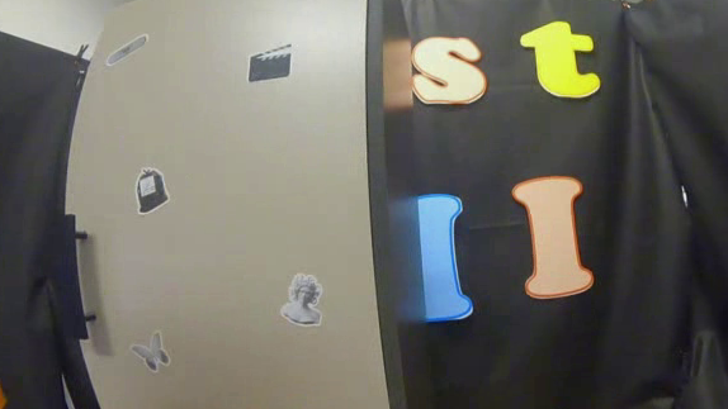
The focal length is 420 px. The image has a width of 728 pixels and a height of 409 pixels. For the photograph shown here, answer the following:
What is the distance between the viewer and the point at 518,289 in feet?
2.84

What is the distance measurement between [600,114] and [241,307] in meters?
0.98

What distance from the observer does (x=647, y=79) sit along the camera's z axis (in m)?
0.85

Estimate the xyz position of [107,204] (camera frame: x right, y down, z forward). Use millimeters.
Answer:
(-303, -11, 408)

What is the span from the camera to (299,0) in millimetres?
418

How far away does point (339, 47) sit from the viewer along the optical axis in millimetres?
408

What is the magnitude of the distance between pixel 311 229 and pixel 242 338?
0.447ft

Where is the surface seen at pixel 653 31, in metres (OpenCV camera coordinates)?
(0.730, -0.576, 0.801)

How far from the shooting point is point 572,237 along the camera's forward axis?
2.822 ft

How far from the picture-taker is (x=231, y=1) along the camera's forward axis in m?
0.42

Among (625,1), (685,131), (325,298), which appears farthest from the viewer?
(625,1)

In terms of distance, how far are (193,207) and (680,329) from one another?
38.98 inches

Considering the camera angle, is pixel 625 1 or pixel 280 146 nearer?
pixel 280 146

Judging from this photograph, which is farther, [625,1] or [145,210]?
[625,1]

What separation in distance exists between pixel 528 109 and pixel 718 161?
1.614 ft

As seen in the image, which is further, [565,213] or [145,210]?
[565,213]

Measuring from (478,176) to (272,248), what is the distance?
680 millimetres

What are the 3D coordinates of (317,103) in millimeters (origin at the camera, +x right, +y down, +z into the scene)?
(-49, -115, 397)

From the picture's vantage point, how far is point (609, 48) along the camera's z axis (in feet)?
3.05

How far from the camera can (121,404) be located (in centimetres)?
37.4

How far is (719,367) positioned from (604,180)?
1.913 feet

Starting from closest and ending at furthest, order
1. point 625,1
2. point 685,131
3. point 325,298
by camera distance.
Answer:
point 325,298 → point 685,131 → point 625,1

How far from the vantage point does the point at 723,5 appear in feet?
1.67
